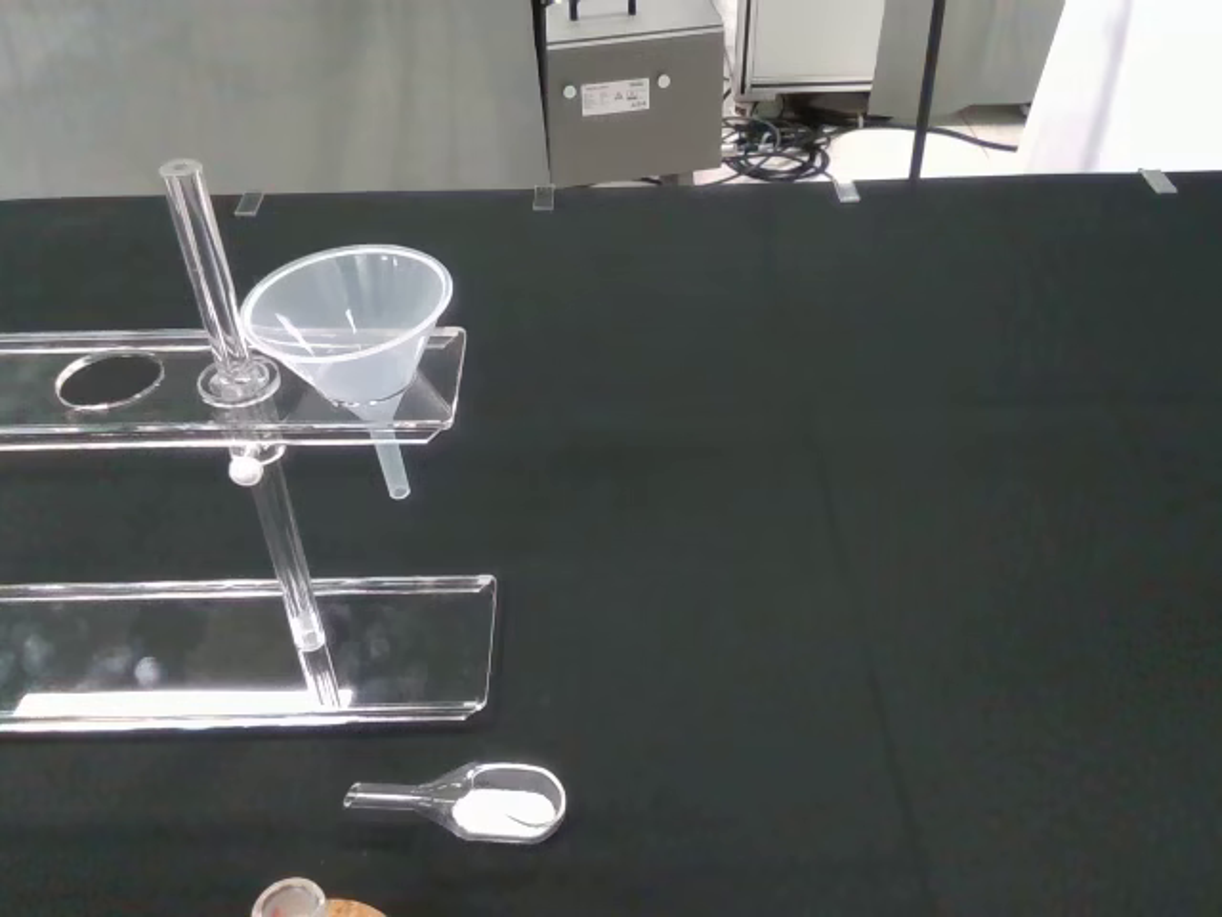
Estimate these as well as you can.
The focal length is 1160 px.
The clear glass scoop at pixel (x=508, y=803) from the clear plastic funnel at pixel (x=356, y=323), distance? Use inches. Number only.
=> 9.4
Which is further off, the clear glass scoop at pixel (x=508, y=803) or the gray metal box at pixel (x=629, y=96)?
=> gray metal box
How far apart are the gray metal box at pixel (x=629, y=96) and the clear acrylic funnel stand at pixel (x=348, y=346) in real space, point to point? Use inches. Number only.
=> 51.6
